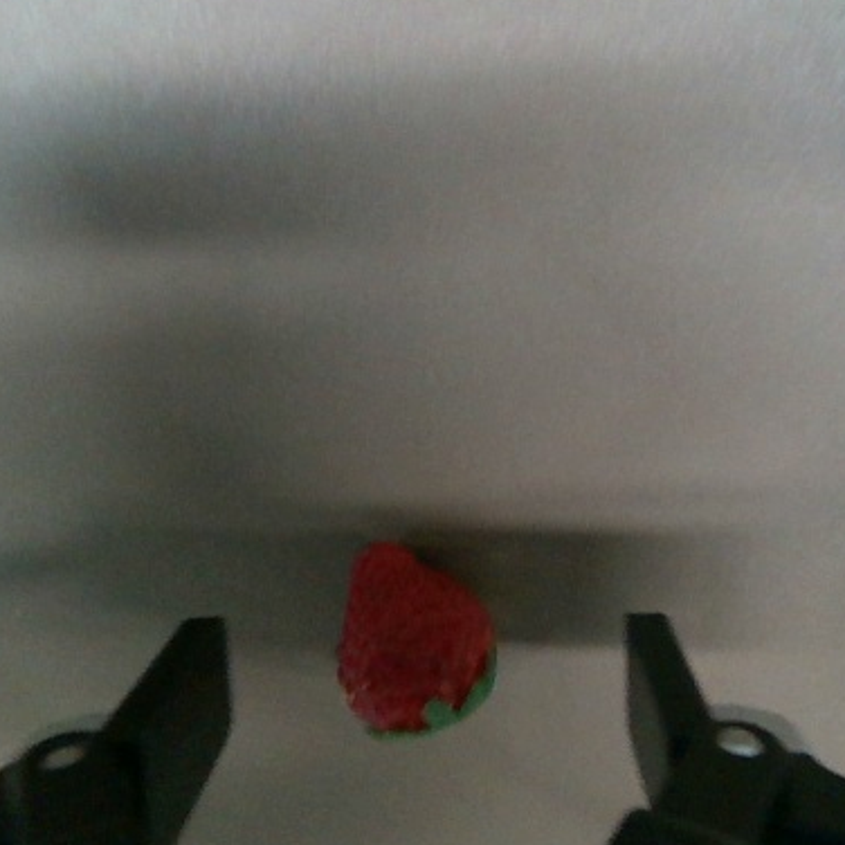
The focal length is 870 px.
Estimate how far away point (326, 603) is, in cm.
19.1
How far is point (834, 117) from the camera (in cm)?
14.6
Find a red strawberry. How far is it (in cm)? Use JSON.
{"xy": [416, 650], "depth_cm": 16.2}
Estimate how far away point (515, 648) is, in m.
0.187
